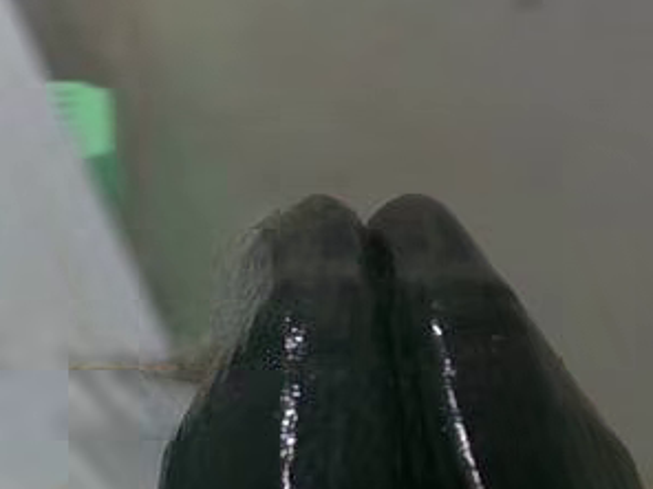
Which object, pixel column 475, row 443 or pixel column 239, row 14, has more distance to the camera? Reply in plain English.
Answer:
The more distant is pixel column 239, row 14.
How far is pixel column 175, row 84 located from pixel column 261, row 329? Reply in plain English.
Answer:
I'd say 97.3 centimeters.
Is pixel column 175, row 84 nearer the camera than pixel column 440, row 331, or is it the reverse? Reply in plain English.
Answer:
Should be pixel column 440, row 331.
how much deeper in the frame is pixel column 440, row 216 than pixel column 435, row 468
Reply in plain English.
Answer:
Roughly 2.7 centimeters farther from the camera.
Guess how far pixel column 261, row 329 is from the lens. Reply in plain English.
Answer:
Depth: 7.0 centimeters.
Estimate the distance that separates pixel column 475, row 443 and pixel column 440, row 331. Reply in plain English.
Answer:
Looks like 1.0 centimeters.
